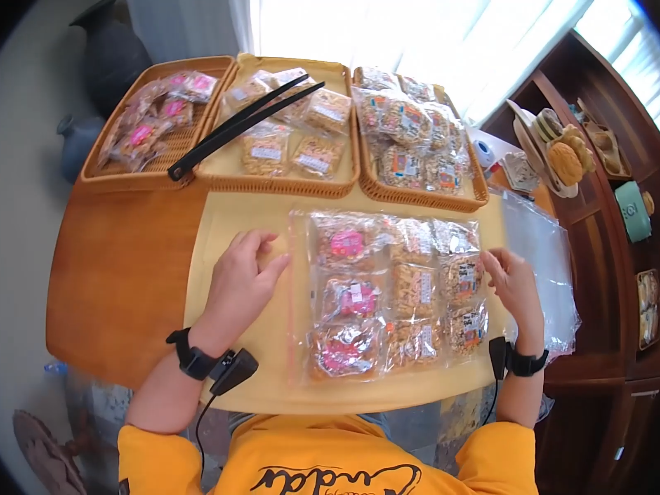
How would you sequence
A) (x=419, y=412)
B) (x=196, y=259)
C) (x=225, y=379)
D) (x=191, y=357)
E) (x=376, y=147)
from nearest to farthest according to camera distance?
(x=191, y=357), (x=225, y=379), (x=196, y=259), (x=376, y=147), (x=419, y=412)

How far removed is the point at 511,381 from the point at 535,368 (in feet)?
0.140

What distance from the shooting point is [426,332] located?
317mm

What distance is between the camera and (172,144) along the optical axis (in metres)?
0.357

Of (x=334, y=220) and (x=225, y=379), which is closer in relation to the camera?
(x=225, y=379)

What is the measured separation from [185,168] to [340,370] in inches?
13.47

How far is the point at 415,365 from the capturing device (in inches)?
12.22

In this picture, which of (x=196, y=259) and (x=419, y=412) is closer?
(x=196, y=259)

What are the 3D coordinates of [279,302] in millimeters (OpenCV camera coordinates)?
(-67, 72, 322)

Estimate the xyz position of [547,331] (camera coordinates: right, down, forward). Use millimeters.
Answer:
(470, 178, 373)

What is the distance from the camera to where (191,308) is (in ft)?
0.950

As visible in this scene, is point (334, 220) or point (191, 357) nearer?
point (191, 357)

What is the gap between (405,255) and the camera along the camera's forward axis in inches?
13.81

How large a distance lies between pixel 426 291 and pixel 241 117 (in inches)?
14.67

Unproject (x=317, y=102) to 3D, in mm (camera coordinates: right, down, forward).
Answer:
(-21, -234, 360)

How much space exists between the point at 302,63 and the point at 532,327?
63.0 cm

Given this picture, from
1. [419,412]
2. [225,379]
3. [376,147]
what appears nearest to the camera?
[225,379]

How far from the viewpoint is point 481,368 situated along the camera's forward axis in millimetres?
335

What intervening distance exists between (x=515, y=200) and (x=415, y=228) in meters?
0.293

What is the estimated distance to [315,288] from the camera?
32.3 cm

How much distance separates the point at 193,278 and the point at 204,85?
0.364 meters

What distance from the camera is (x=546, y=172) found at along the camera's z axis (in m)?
0.333

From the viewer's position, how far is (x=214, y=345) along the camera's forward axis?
0.221 metres
